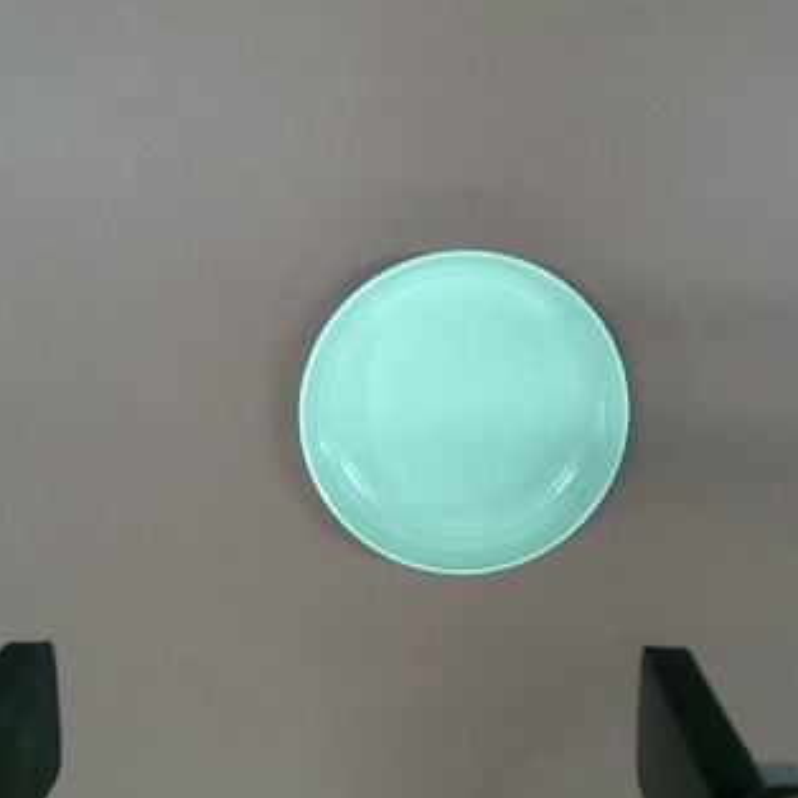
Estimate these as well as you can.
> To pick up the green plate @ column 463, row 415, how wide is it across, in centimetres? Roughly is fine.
20 centimetres.
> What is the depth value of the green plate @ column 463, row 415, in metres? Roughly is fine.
0.62 metres.
